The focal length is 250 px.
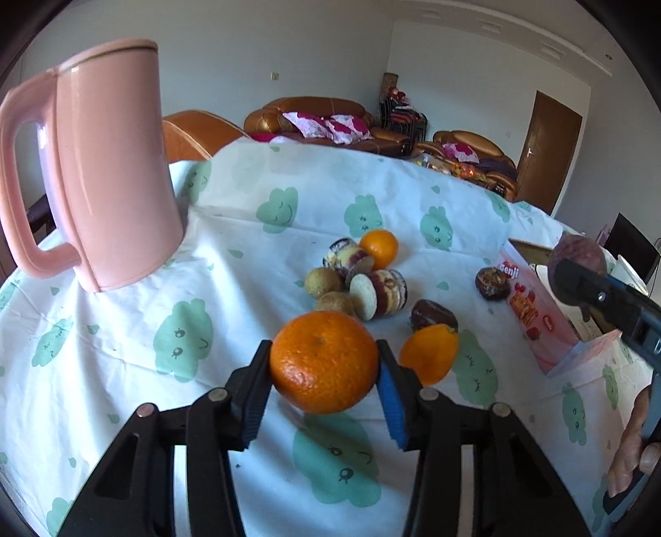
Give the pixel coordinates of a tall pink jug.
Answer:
(108, 165)

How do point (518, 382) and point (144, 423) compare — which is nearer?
point (144, 423)

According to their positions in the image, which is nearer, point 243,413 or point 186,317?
point 243,413

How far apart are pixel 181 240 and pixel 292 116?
7.771 ft

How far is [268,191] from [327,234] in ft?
0.279

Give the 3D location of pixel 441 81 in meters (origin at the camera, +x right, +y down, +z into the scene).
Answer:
(1.955, -3.328, 2.824)

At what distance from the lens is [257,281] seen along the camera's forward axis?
0.192 metres

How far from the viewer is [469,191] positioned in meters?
0.287

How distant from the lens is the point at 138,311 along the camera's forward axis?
160 millimetres

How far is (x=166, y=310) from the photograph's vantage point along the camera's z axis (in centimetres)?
16.2

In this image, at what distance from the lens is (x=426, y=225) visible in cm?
28.1

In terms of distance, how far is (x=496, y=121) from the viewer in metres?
2.690

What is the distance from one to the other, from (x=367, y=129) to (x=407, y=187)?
3.101 metres

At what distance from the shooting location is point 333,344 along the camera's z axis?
95mm

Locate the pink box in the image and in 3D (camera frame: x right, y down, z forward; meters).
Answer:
[533,314], at (0.197, 0.029, 0.175)

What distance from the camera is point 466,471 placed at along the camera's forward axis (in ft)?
0.321

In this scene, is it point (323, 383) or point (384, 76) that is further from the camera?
point (384, 76)

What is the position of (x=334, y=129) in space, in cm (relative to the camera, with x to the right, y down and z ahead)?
(11.3, -156.9, 224.1)

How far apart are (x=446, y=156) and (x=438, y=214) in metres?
3.328
